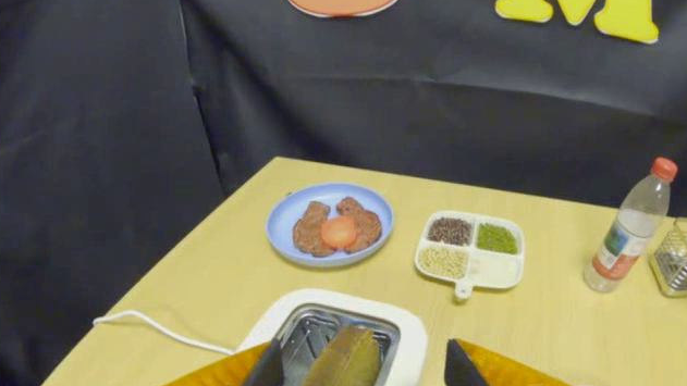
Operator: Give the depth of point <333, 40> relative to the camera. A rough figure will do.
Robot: Somewhere near 69 centimeters.
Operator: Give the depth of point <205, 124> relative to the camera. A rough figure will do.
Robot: Somewhere near 86 centimeters.
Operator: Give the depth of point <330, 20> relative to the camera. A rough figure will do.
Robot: Somewhere near 67 centimeters.
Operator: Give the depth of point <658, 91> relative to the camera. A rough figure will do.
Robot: Somewhere near 49 centimeters.
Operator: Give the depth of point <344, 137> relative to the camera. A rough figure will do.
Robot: Somewhere near 82 centimeters.
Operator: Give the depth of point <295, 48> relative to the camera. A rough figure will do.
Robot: Somewhere near 72 centimeters.
